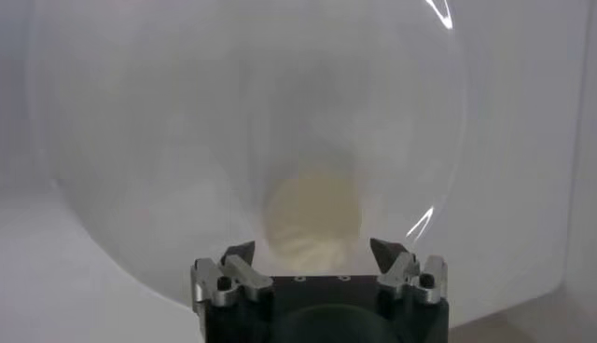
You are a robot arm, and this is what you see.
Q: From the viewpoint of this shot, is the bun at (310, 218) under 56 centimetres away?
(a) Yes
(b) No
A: (a) Yes
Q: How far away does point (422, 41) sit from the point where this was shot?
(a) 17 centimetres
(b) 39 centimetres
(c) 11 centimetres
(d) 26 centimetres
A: (d) 26 centimetres
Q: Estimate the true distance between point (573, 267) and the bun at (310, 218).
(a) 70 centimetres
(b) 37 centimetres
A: (b) 37 centimetres
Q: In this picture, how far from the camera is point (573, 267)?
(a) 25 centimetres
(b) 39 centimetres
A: (b) 39 centimetres
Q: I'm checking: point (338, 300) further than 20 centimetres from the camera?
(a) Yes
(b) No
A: (b) No
